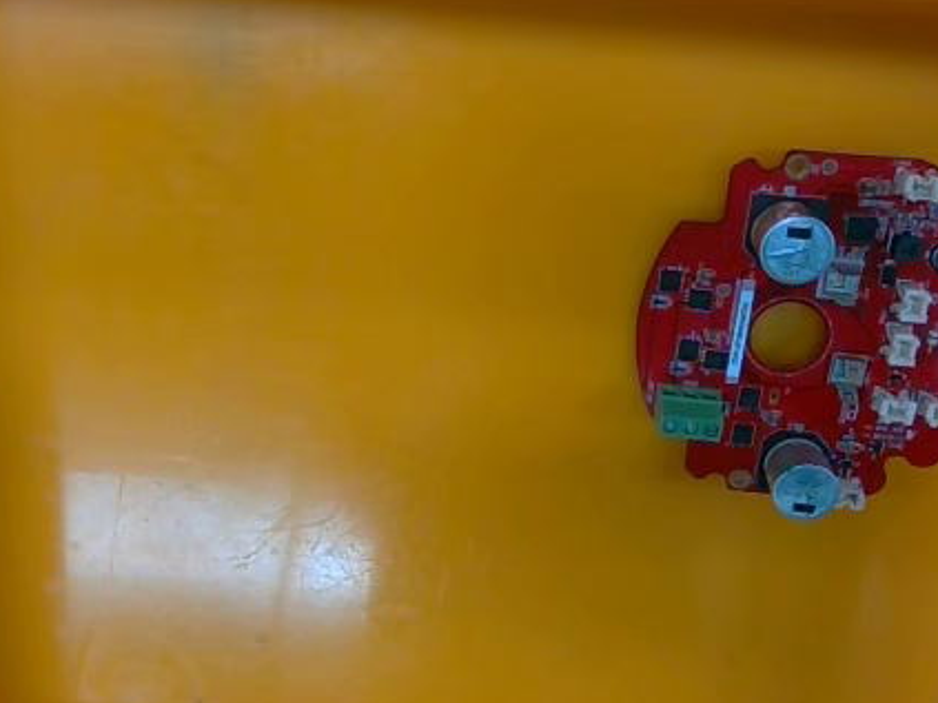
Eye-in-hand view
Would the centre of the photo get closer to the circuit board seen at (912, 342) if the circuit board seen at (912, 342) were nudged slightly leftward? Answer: yes
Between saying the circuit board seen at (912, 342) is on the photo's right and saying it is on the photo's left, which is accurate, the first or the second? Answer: the first
